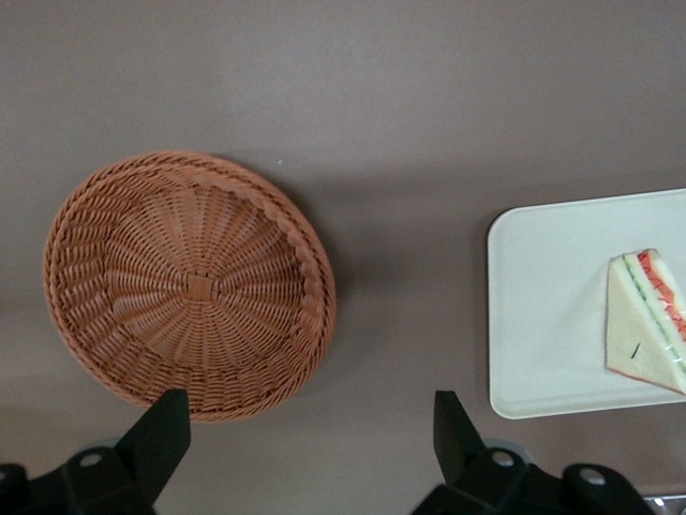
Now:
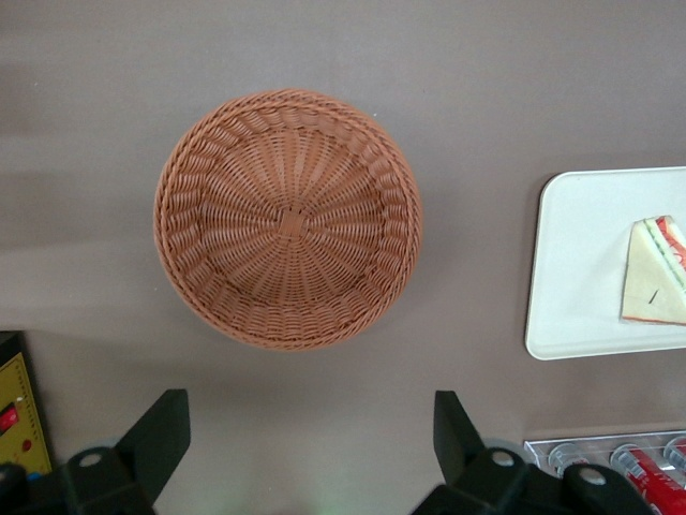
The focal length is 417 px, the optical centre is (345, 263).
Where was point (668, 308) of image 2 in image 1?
[652, 366]
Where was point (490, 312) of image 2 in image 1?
[444, 368]
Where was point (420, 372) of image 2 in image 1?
[372, 433]
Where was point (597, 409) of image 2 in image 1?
hidden
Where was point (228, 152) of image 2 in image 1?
[124, 217]
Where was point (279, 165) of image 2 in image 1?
[178, 227]
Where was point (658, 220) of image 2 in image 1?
[641, 255]
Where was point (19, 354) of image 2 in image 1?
out of view
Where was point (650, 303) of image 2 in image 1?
[632, 357]
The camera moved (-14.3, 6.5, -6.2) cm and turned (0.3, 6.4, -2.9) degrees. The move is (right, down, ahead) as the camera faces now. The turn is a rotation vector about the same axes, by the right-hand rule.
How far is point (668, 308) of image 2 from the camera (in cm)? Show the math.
In image 1: (652, 366)
Lens distortion: small
Without the rotation = (652, 366) rotated by (-0.3, -6.4, 2.9) degrees = (581, 374)
Shift in x = 581 - 668 = -87 px
Pixels from centre = 581 - 345 = 236 px
Depth = (focal length * move right - pixels from centre * move ahead) / shift = (417 * (-14.3) - 236 * (-6.2)) / (-87) = (-5963.1 - (-1463.2)) / (-87) = -4499.9 / (-87) = 51.7 cm
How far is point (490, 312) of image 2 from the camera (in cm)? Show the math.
In image 1: (444, 368)
Lens distortion: small
Without the rotation = (444, 368) rotated by (-0.3, -6.4, 2.9) degrees = (391, 372)
Shift in x = 391 - 490 = -99 px
Pixels from centre = 391 - 345 = 46 px
Depth = (focal length * move right - pixels from centre * move ahead) / shift = (417 * (-14.3) - 46 * (-6.2)) / (-99) = (-5963.1 - (-285.2)) / (-99) = -5677.9 / (-99) = 57.4 cm
